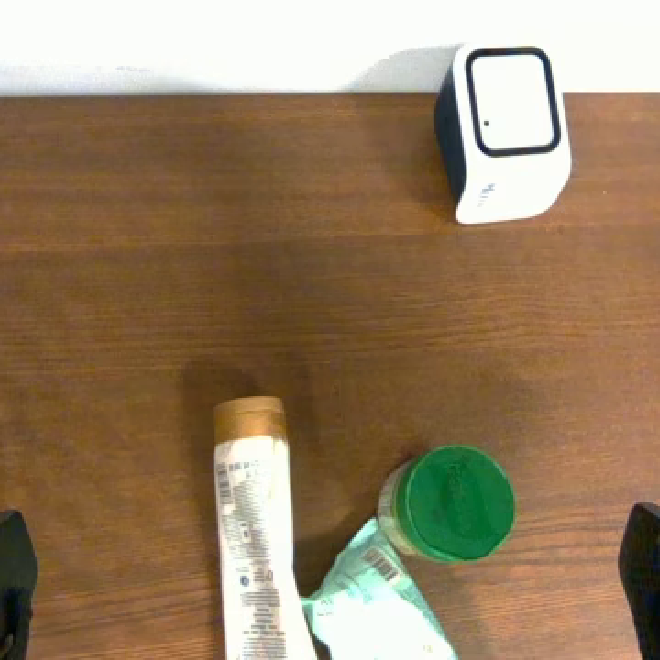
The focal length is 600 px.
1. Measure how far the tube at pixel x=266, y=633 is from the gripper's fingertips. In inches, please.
Distance is 11.6 in.
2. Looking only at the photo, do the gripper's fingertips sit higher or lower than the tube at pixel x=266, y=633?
In the photo, the gripper's fingertips appear higher than the tube at pixel x=266, y=633.
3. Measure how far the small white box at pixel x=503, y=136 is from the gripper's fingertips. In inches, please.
Distance is 17.0 in.
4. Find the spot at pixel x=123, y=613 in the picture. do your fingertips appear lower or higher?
In the picture, the fingertips appear higher than the spot at pixel x=123, y=613.
